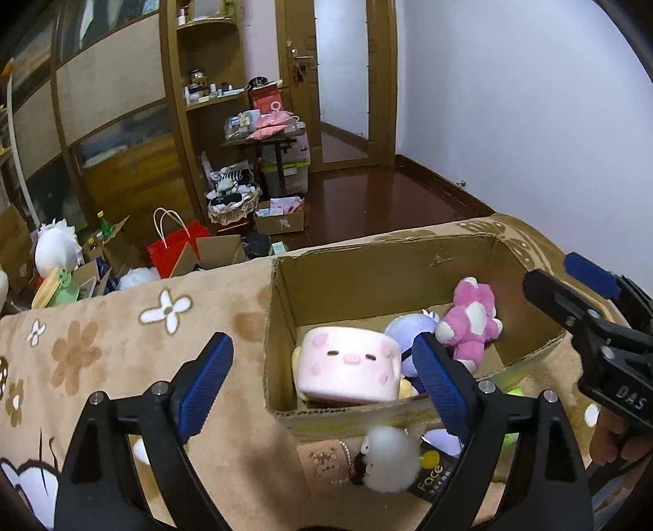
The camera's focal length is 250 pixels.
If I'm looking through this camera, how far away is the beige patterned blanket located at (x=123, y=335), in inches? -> 11.2 inches.
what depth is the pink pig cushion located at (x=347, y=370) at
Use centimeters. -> 15.5 centimeters.
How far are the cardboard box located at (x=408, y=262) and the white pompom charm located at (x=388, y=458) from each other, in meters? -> 0.184 meters.
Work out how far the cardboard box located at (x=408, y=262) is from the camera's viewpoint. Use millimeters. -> 247 millimeters.
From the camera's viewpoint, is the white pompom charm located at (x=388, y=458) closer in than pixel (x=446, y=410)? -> No.
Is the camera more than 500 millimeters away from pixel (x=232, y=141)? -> Yes.
